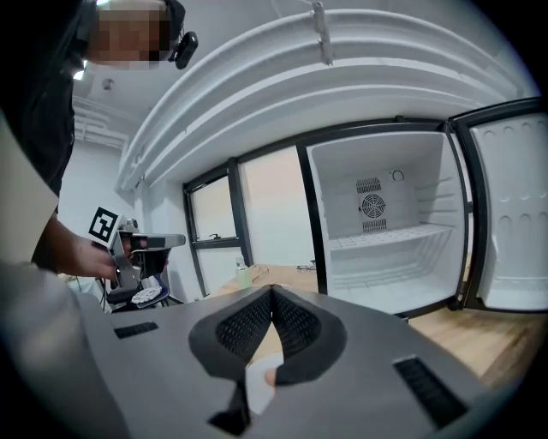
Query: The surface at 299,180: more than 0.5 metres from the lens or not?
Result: yes
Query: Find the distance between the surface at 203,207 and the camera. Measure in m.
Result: around 1.52 metres
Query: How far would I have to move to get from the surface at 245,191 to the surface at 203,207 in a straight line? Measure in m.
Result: around 0.66 metres
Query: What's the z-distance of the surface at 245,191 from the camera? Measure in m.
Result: around 1.30 metres
